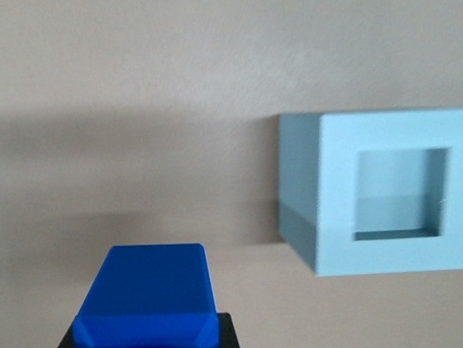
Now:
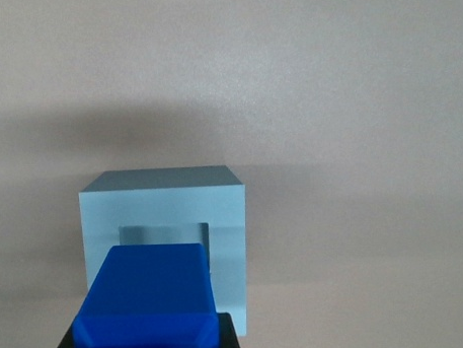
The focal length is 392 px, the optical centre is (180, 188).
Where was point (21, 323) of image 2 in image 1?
hidden
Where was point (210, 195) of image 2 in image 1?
[451, 121]
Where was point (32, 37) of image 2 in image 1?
out of view
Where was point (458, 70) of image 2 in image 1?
out of view
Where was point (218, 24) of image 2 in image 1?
out of view
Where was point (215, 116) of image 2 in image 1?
[392, 59]
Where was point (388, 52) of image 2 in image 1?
out of view
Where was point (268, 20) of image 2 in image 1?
out of view
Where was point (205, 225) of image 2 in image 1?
[436, 154]
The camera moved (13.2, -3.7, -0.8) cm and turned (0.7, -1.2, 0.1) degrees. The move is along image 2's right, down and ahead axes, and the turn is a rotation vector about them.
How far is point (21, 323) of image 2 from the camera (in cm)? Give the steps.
Match in image 1: hidden, so can't triangulate
Estimated depth ~ 31.1 cm
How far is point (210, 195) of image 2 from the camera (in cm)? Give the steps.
Match in image 1: (451, 121)
Lens distortion: small
Corrected for the turn = (451, 121) rotated by (-0.7, 1.2, -0.1) degrees = (463, 124)
Parallax in x = 463 - 210 = 253 px
Pixels from centre = 463 - 180 = 283 px
Depth = (focal length * move right - pixels from centre * move ahead) / parallax = (392 * 13.2 - 283 * (-0.8)) / 253 = (5174.4 - (-226.4)) / 253 = 5400.8 / 253 = 21.3 cm
